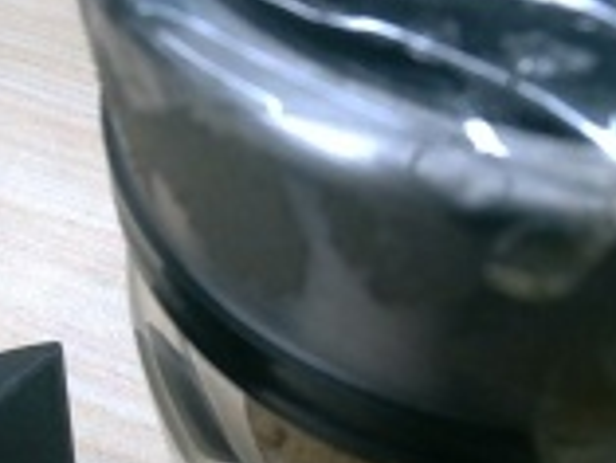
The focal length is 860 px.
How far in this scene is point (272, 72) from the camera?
43 millimetres

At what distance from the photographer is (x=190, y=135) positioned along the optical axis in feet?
0.152

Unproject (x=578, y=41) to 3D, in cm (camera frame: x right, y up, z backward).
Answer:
(1.4, 1.0, -4.4)

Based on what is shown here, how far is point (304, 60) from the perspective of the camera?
0.044m

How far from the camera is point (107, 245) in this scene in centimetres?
22.0

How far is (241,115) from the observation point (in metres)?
0.043

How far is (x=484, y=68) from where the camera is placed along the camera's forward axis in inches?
1.68

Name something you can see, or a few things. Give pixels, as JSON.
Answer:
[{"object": "jar", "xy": [519, 335]}]

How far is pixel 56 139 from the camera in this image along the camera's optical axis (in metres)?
0.244

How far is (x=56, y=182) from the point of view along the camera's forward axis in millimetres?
234

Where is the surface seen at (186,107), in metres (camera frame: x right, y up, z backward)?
(-0.006, 0.006, -0.045)
